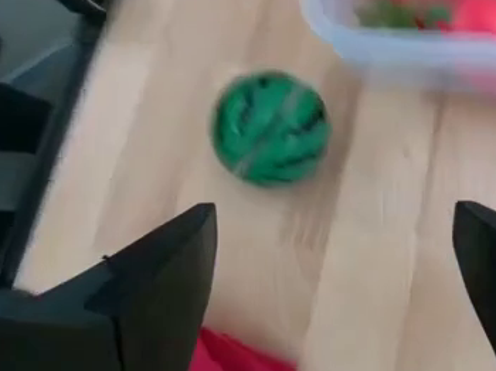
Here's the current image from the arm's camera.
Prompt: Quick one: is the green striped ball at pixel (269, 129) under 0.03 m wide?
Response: no

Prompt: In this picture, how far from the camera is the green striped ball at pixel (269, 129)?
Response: 0.213 m

